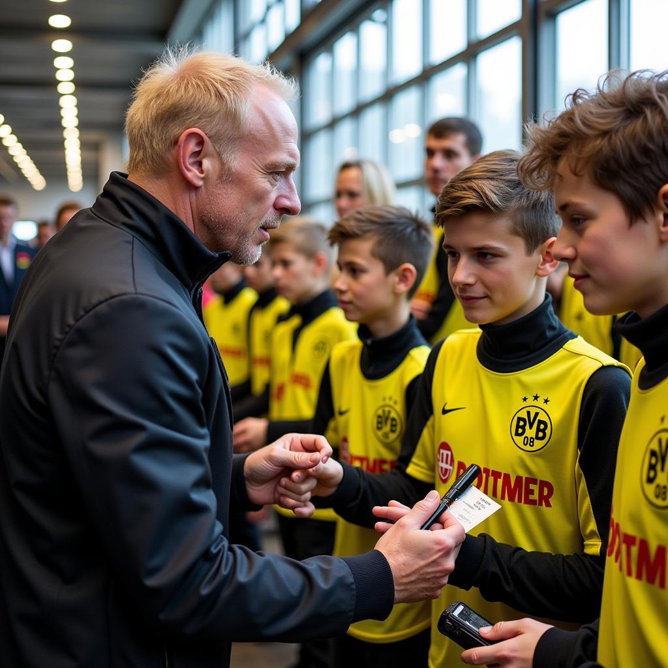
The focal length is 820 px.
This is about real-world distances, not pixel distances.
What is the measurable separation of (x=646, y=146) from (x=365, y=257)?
5.38 feet

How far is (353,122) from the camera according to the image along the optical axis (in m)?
8.80

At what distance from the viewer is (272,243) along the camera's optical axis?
4340mm

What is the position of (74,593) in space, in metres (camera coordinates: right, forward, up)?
(-0.42, 1.34, -0.42)

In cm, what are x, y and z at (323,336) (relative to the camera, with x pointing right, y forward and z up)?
(-5, 381, -1)

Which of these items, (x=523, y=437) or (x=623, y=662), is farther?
(x=523, y=437)

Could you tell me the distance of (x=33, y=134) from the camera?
2291 centimetres

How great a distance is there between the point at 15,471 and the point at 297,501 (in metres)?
0.84

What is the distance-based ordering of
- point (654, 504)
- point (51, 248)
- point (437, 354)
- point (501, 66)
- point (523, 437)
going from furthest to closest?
point (501, 66), point (437, 354), point (523, 437), point (51, 248), point (654, 504)

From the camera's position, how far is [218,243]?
5.49 ft

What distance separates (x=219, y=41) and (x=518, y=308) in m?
13.3

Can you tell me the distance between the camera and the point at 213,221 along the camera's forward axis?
163 cm

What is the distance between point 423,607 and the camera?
93.9 inches

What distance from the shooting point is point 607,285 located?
4.24 ft

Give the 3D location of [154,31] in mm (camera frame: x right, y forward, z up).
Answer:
(-3044, 13930, 5121)

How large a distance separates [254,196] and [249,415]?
3023 millimetres

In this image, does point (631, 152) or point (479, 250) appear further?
point (479, 250)

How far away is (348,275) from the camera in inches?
113

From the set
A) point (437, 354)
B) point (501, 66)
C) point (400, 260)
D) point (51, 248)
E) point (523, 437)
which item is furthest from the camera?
point (501, 66)

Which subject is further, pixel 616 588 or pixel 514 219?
pixel 514 219

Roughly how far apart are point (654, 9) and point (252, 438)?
2.78 meters

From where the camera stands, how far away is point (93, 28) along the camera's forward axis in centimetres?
1326

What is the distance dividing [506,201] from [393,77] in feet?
19.6
